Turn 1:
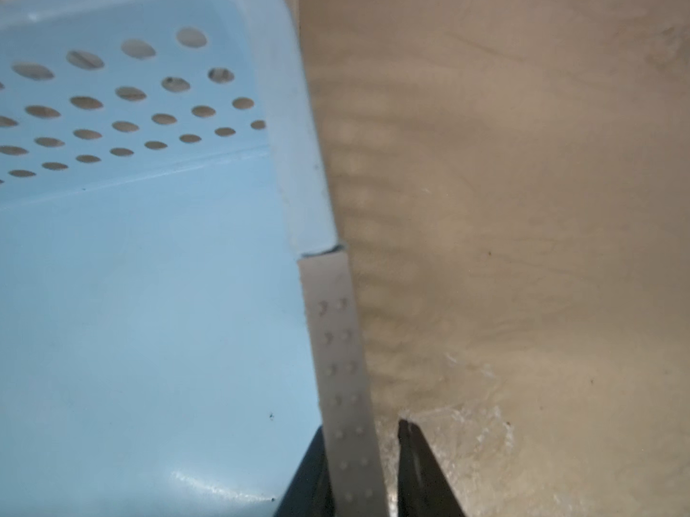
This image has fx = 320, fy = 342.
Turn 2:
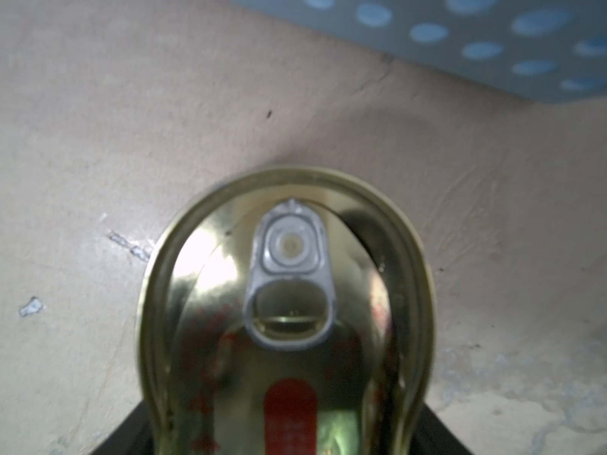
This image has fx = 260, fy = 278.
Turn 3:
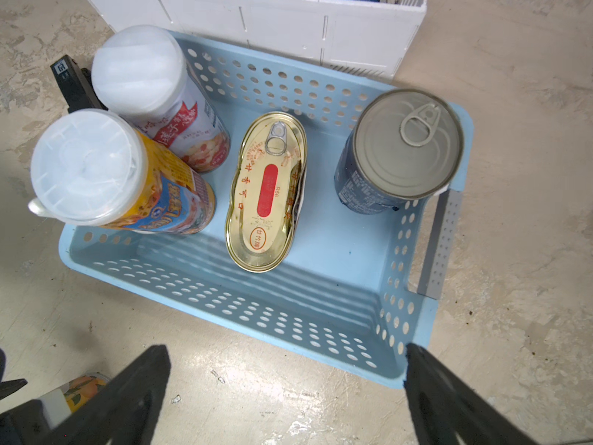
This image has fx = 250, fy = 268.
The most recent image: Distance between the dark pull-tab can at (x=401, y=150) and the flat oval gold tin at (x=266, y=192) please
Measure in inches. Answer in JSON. {"estimate_in": 4.9}
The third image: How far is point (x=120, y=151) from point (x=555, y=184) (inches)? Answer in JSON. {"estimate_in": 16.2}
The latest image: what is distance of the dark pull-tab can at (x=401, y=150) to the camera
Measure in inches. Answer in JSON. {"estimate_in": 7.1}
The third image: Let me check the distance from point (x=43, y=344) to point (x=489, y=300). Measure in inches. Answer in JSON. {"estimate_in": 19.4}
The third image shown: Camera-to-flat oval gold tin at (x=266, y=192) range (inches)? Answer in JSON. {"estimate_in": 9.6}
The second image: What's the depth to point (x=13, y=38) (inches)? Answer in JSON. {"estimate_in": 3.1}
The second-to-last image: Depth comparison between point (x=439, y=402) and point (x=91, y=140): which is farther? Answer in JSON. {"estimate": "point (x=439, y=402)"}
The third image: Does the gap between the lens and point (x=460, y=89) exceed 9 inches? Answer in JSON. {"estimate": true}
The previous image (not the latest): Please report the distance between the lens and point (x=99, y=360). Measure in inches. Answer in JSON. {"estimate_in": 4.2}
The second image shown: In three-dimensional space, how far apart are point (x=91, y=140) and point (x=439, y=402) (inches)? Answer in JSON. {"estimate_in": 7.1}
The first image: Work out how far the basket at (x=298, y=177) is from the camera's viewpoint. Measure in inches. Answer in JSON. {"estimate_in": 2.9}
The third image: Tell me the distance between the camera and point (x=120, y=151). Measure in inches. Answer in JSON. {"estimate_in": 5.7}
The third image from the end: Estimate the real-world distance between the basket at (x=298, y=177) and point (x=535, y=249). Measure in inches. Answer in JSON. {"estimate_in": 4.9}
